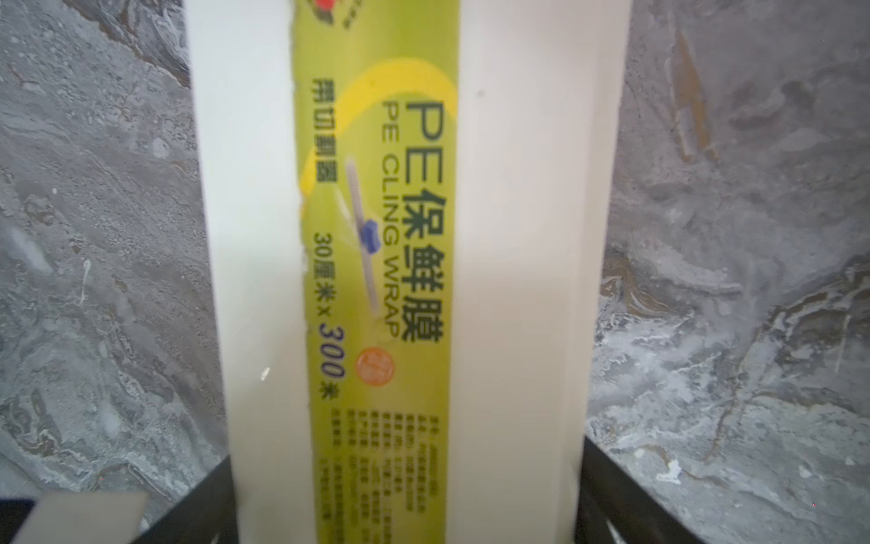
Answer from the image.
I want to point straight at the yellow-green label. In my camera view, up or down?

up

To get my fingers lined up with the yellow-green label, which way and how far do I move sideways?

left 0.8 cm

